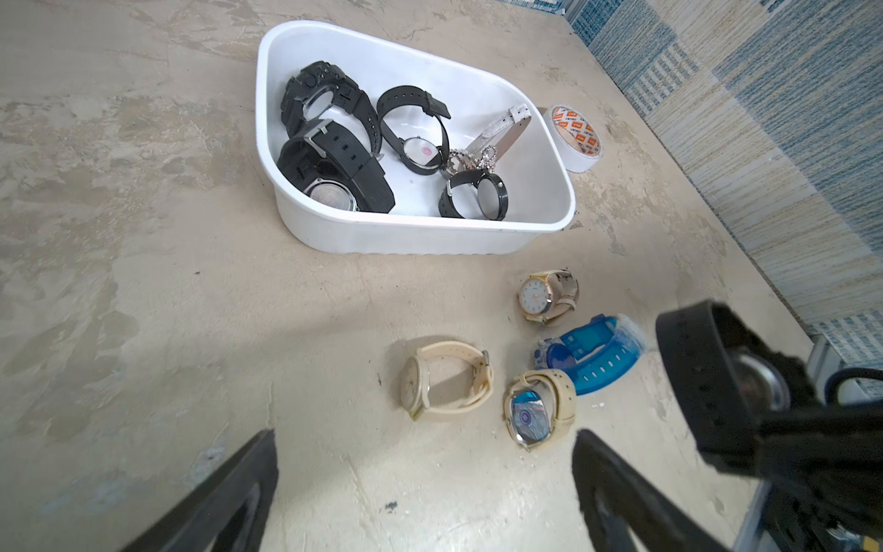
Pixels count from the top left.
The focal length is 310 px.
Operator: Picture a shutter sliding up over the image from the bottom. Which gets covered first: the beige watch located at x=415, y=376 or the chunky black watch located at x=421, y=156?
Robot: the beige watch
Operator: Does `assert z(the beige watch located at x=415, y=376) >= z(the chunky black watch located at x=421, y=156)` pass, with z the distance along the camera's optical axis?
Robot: no
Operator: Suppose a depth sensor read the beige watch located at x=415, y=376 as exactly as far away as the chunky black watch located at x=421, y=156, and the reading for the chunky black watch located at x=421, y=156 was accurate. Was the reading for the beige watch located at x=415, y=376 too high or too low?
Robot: too high
